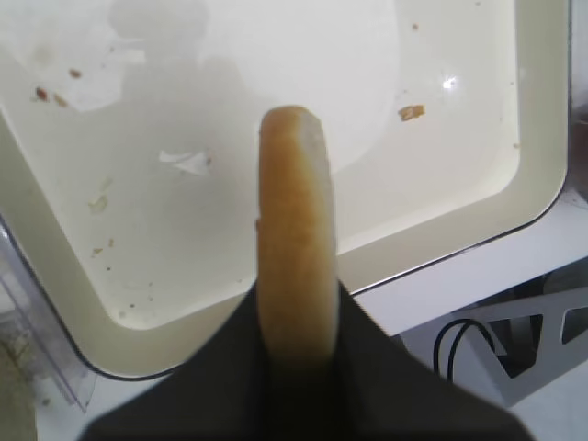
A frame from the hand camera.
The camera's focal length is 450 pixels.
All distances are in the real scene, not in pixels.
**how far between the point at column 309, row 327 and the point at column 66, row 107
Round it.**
16 cm

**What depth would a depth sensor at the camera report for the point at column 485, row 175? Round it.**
25 cm

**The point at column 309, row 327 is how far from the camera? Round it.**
8 cm

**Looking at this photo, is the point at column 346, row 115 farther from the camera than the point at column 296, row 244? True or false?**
true

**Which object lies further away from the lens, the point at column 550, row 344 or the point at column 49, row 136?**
the point at column 550, row 344

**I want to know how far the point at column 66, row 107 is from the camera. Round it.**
19 cm

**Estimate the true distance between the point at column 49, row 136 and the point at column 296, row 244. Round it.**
16 cm

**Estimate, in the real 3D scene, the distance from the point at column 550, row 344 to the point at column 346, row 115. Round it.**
33 cm

